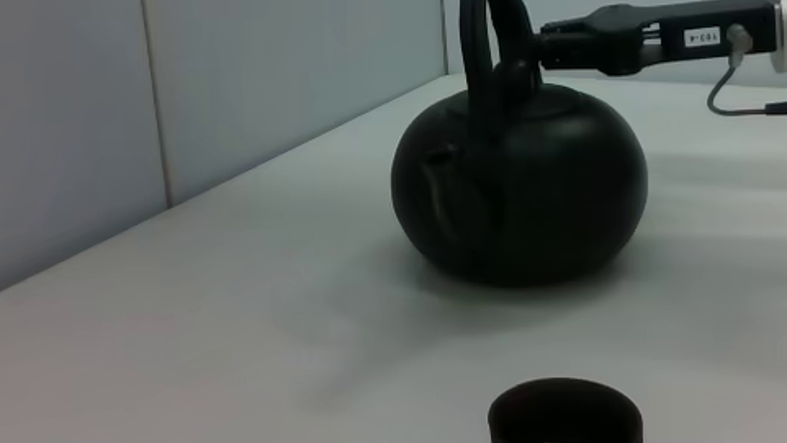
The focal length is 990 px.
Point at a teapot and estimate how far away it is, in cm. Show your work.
Position in the image: (519, 178)
Endpoints: (403, 230), (574, 90)
Apparent span = √((574 - 403)² + (230 - 90)²) = 221 px
Actual span ≈ 11.1 cm
Depth = focal length · actual span / apparent span = 990 · 11.1 / 221 = 49.7 cm
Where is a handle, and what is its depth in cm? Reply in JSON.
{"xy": [496, 89], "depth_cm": 47.1}
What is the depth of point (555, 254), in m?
0.469
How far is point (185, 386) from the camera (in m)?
0.437
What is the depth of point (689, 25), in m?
0.494
